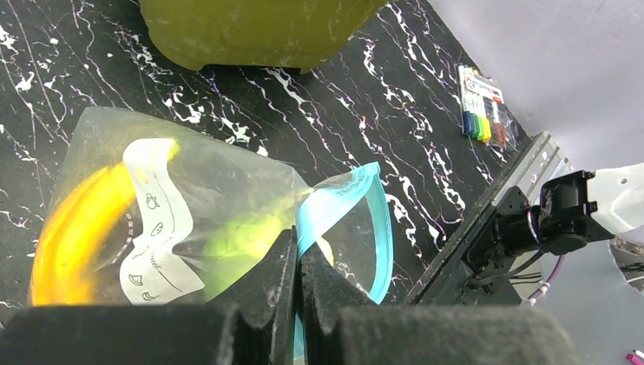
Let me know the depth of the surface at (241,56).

40.1 centimetres

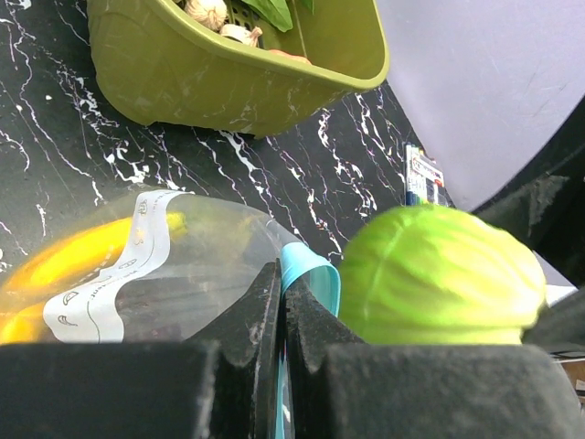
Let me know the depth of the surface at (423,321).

15.4 centimetres

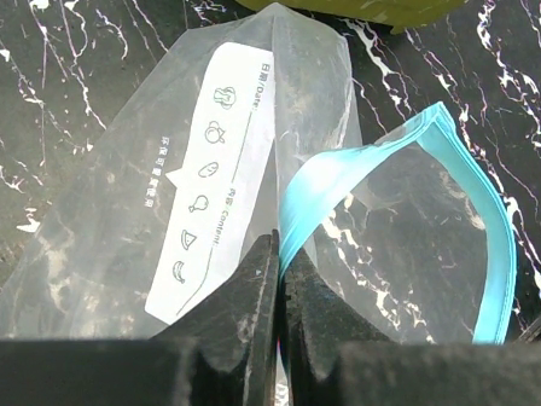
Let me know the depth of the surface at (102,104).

35.8 centimetres

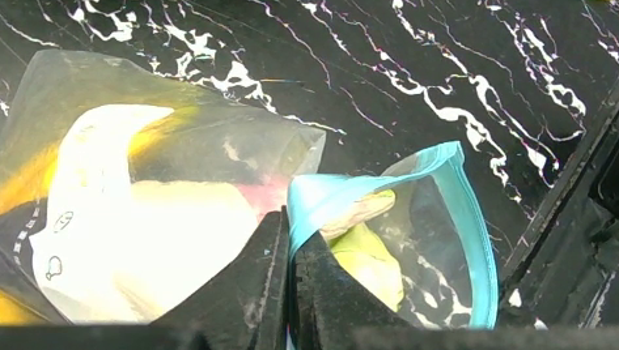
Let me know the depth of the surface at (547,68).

51.2 centimetres

